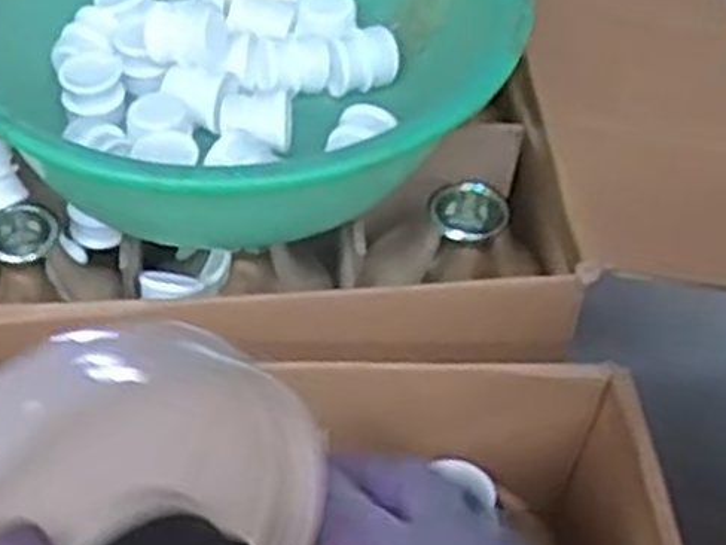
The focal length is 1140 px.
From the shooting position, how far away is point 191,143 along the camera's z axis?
727mm

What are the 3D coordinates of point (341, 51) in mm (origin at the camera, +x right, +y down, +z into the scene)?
(-20, -148, 802)

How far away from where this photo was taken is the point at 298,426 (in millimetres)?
336

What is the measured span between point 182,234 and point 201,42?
13.2 centimetres

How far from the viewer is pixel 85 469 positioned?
28.0 centimetres

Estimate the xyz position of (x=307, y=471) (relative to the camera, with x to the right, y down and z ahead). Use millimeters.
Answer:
(-18, 61, 346)

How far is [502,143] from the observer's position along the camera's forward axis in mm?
824

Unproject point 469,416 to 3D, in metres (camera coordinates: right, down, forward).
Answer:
(0.060, 0.087, 0.695)

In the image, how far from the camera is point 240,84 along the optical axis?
777mm

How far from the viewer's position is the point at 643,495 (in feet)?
2.048

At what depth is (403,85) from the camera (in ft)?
2.662

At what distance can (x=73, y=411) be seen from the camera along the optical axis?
269 mm

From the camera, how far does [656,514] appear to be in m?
0.607

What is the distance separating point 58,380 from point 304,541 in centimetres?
12.1
